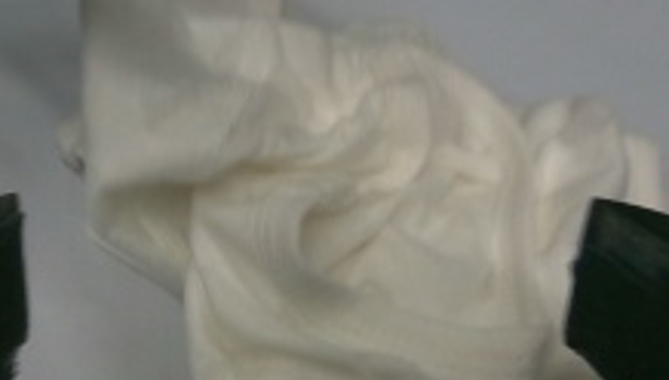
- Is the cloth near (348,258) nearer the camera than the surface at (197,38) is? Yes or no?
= Yes
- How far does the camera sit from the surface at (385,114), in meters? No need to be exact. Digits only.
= 0.18
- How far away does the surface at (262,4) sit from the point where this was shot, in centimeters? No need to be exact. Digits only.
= 20
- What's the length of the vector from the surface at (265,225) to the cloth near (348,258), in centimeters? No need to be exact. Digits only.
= 2
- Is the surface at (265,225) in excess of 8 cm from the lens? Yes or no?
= Yes
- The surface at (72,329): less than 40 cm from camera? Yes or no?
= Yes
